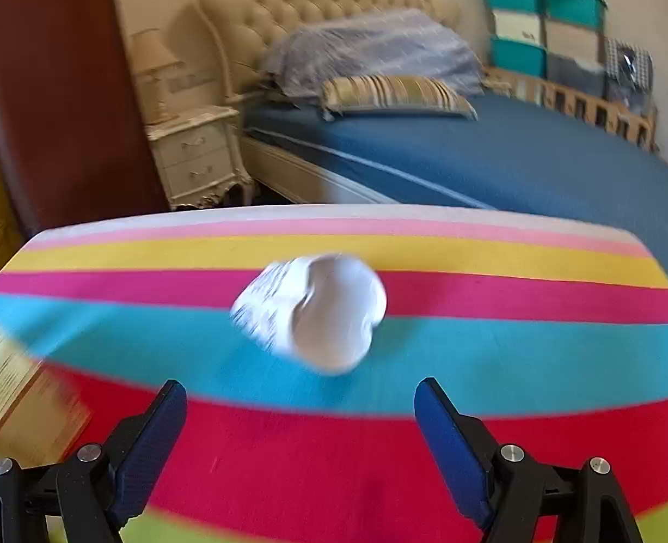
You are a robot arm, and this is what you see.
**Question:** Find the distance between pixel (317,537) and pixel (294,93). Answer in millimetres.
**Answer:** 1519 mm.

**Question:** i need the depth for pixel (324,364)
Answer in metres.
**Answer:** 0.140 m.

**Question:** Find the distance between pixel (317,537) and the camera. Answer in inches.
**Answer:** 3.8 in.

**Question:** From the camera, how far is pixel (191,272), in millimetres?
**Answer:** 228 mm.

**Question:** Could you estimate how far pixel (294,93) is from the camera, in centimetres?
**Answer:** 132.3 cm.

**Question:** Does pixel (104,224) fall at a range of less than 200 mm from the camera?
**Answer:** No.

